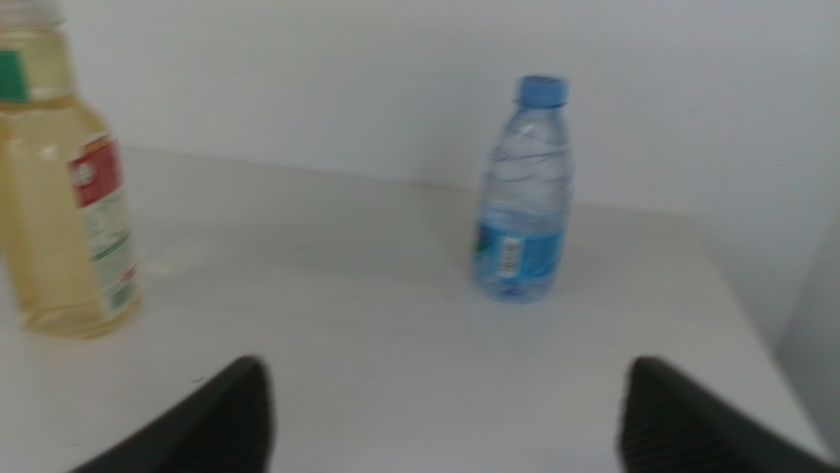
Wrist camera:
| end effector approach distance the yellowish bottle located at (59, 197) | 0.220 m |
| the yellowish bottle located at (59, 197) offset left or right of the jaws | 0.209 m to the left |
